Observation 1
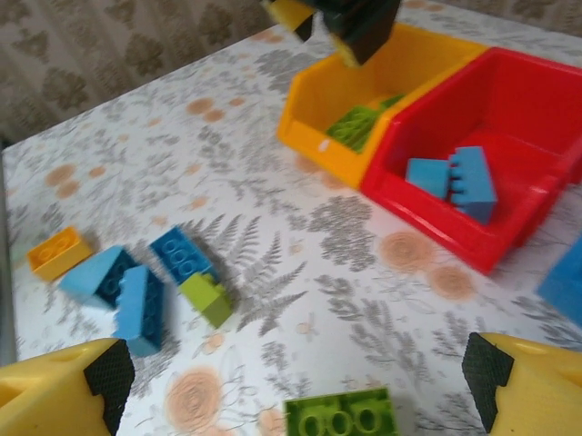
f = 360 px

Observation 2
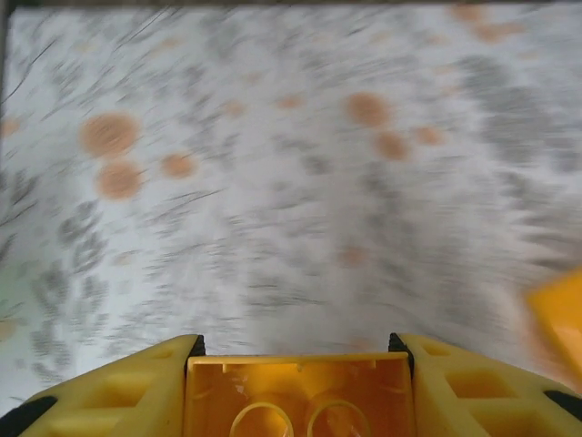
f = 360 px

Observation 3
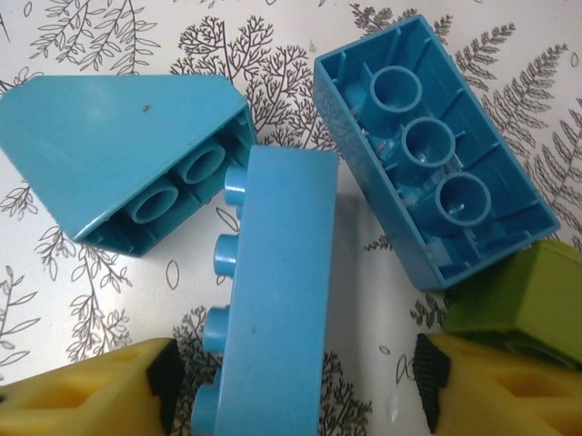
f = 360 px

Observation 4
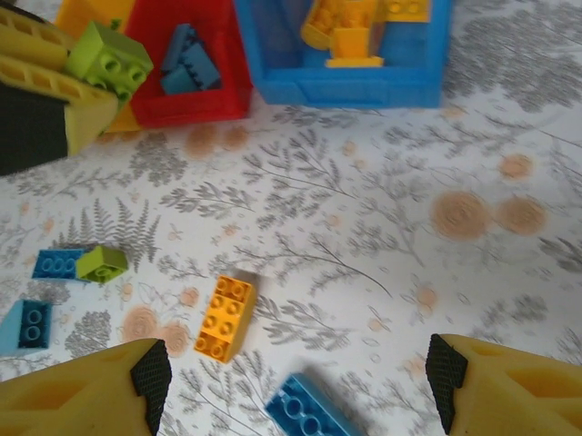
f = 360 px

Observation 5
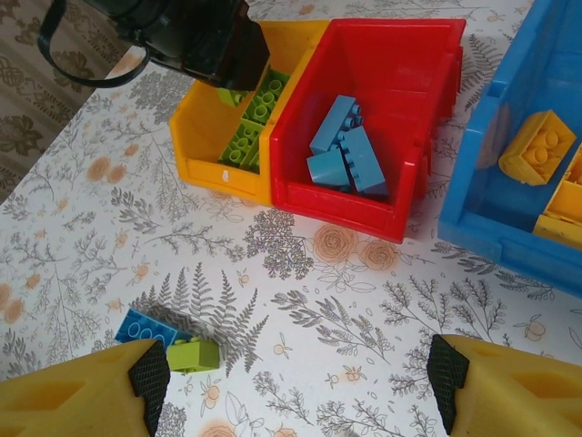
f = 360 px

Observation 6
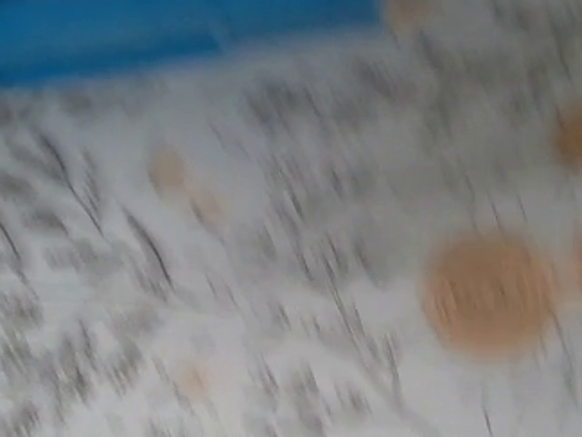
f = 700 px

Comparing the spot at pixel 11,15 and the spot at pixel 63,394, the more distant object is the spot at pixel 63,394.
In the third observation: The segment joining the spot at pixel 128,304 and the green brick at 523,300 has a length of 3.8 inches.
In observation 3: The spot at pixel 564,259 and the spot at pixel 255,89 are 3.7 inches apart.
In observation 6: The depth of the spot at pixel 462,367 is 8.4 inches.
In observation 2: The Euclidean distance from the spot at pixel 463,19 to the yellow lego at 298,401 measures 18.0 inches.
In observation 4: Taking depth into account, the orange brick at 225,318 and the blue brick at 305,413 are 3.6 inches apart.
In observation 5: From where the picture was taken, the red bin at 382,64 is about 13.6 inches away.
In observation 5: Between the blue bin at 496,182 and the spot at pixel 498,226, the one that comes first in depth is the spot at pixel 498,226.
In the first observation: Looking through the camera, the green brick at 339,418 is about 8.1 inches away.
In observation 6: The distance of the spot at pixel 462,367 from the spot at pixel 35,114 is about 6.3 inches.
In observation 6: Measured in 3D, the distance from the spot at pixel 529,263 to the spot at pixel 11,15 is 6.2 inches.
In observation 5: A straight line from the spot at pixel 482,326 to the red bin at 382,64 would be 9.9 inches long.
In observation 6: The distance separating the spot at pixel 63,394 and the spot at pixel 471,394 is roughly 5.1 inches.
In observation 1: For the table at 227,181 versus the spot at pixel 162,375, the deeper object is the table at 227,181.
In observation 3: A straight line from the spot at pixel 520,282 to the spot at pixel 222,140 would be 3.0 inches long.
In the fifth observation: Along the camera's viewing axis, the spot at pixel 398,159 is 13.0 inches out.
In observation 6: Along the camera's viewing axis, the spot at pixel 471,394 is 8.3 inches out.
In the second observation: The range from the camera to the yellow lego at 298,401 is 3.0 inches.
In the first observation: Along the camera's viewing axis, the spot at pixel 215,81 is 21.3 inches out.
